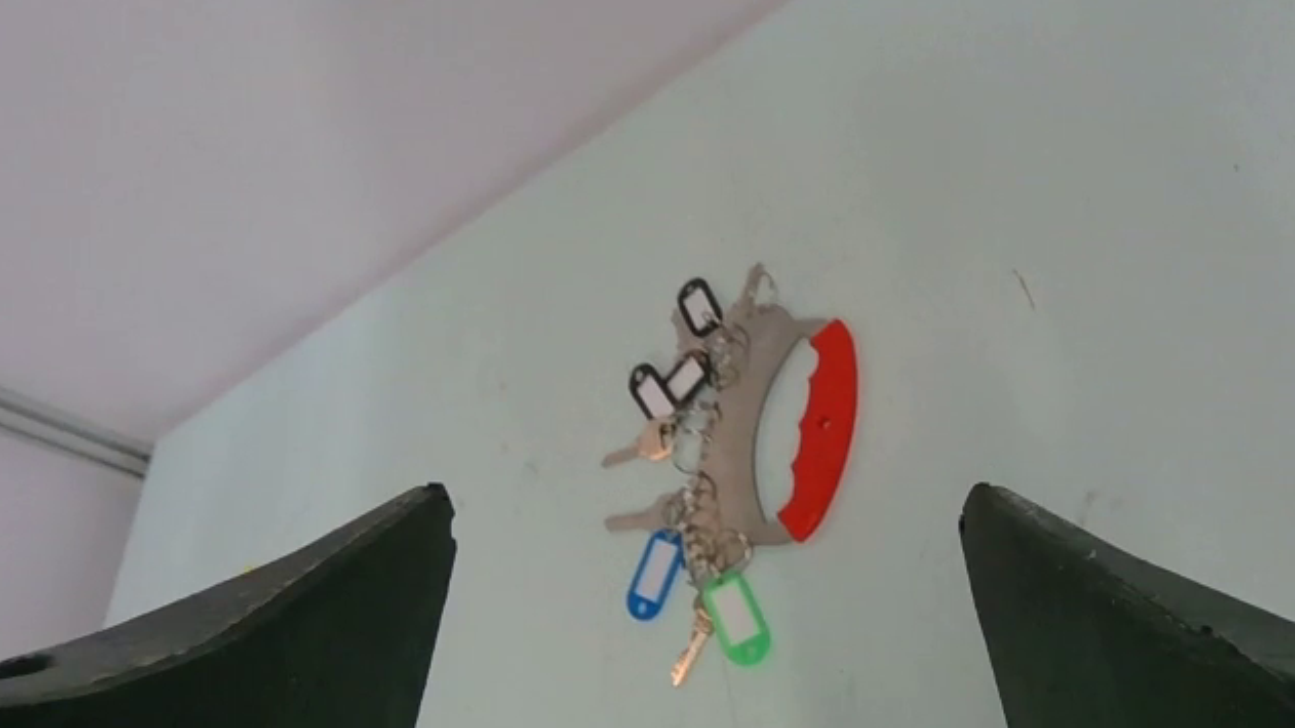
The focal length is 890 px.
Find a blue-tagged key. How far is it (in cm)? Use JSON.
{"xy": [663, 556], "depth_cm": 45.3}
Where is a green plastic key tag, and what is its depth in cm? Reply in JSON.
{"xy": [743, 636], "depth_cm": 40.4}
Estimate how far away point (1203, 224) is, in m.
0.362
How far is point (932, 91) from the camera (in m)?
0.486
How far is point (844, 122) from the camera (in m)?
0.518
